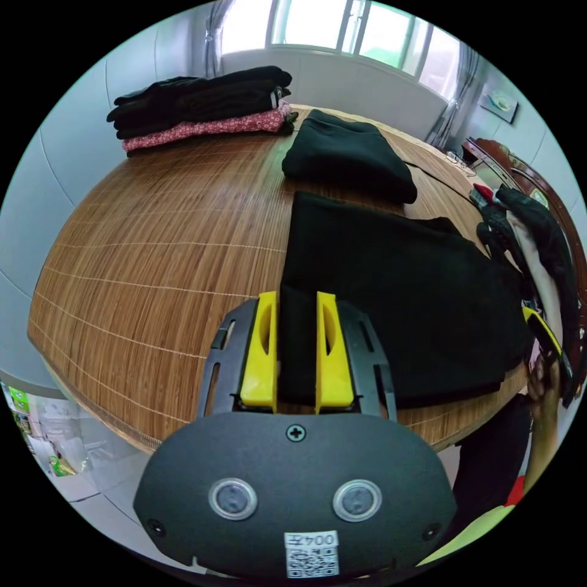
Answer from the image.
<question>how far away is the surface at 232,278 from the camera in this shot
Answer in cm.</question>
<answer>24.5 centimeters</answer>
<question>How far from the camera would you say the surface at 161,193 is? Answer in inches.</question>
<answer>12.4 inches</answer>
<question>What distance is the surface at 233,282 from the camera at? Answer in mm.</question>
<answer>243 millimeters</answer>
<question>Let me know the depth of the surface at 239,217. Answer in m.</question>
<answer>0.296 meters</answer>
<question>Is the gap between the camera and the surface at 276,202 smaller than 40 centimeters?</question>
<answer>yes</answer>
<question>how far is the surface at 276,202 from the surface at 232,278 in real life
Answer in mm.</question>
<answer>195 millimeters</answer>
